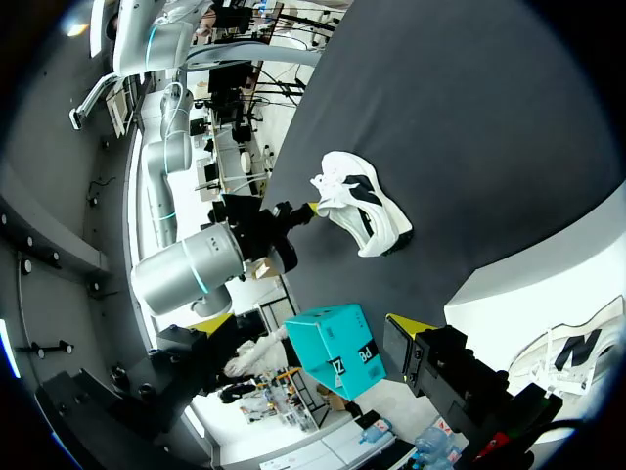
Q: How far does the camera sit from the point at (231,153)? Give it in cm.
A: 376.4
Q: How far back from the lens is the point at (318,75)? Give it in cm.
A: 47.8
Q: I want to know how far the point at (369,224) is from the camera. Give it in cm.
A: 44.2
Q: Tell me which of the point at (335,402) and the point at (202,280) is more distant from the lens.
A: point at (335,402)
